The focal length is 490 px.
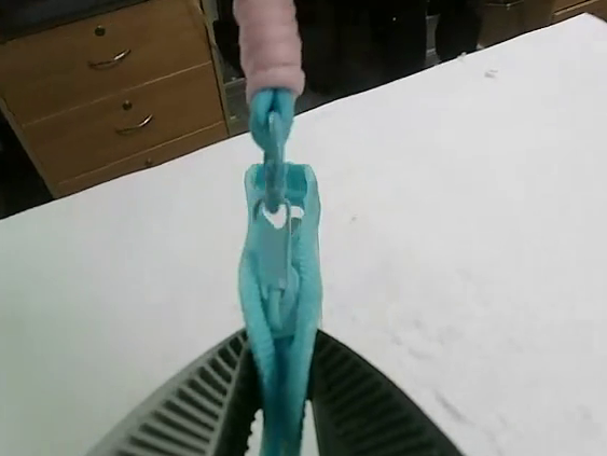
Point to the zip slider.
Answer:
(275,270)

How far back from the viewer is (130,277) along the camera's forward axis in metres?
0.549

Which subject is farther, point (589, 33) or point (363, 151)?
point (589, 33)

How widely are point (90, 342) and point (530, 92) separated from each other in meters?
0.678

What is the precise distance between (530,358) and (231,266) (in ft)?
1.024

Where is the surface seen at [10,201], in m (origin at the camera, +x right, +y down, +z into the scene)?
(-1.340, -0.123, 2.227)

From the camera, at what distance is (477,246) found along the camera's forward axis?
0.529m

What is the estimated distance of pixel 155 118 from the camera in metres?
1.645

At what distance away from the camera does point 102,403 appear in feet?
1.454

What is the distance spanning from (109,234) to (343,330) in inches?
12.67

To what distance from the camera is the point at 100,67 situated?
4.779 feet

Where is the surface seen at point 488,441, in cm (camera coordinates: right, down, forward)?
(14.6, 16.8, 38.4)

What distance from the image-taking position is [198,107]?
66.62 inches

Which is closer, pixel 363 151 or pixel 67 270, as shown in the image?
pixel 67 270

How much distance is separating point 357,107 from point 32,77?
42.86 inches

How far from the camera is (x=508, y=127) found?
0.673 metres

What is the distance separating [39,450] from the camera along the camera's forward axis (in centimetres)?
41.8

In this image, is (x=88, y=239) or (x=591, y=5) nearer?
(x=88, y=239)
